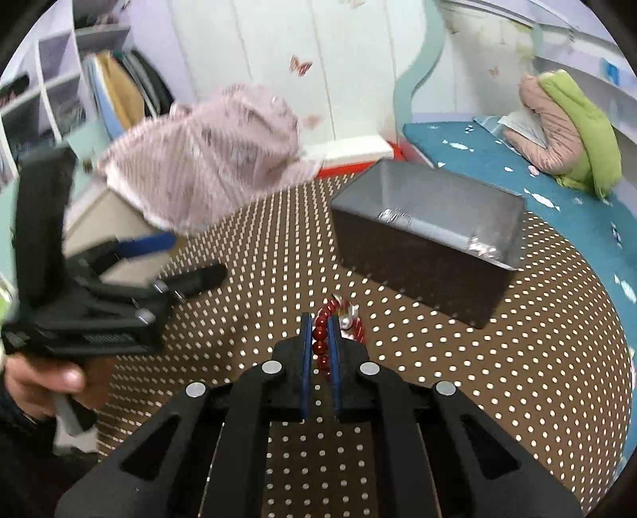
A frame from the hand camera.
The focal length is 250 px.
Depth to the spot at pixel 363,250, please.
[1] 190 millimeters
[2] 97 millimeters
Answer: [1] 190 millimeters
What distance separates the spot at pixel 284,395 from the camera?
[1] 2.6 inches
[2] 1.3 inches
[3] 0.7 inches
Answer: [1] 2.6 inches
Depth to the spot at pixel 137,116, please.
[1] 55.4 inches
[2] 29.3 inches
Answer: [2] 29.3 inches
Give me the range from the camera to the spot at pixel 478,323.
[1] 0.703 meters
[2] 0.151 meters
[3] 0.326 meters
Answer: [2] 0.151 meters
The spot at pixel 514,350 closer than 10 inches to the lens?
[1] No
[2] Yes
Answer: [2] Yes
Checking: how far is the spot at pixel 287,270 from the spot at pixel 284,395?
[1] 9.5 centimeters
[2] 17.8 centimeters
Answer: [2] 17.8 centimeters
